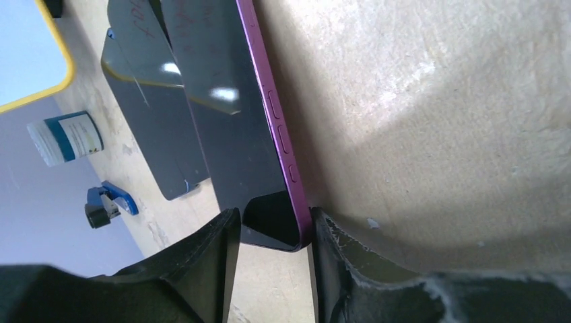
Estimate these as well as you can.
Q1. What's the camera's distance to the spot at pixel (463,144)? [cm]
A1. 8.9 cm.

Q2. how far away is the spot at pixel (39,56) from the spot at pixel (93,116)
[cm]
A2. 13.8 cm.

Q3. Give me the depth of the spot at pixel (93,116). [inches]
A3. 16.1 in.

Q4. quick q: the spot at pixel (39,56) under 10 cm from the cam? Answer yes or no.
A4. No.

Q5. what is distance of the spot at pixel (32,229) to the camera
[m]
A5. 0.523 m.

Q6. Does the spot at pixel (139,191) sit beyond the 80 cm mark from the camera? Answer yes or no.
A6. No.

